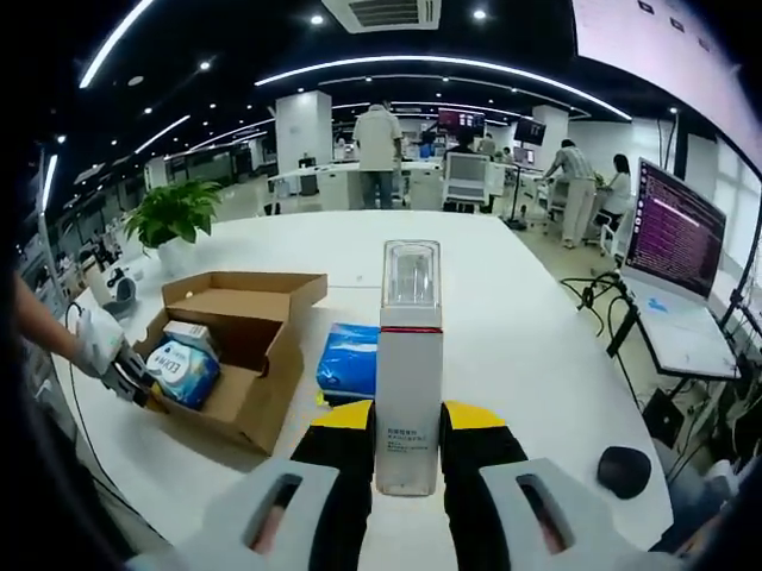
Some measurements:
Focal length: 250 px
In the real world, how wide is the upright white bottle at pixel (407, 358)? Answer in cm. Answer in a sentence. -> A gripper closing on the upright white bottle at pixel (407, 358) needs an opening of about 2.7cm.
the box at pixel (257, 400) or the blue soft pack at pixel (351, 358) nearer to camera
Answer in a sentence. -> Between the blue soft pack at pixel (351, 358) and the box at pixel (257, 400), the nearer to the camera turns out to be the box.
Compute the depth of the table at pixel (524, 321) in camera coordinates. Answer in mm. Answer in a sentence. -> The table at pixel (524, 321) has a depth from the camera of 430mm.
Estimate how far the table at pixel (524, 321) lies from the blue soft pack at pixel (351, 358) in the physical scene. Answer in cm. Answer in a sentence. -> The distance from the blue soft pack at pixel (351, 358) to the table at pixel (524, 321) is 32.5cm.
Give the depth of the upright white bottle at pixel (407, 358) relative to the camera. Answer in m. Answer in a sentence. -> The camera is separated from the upright white bottle at pixel (407, 358) by 0.102m.
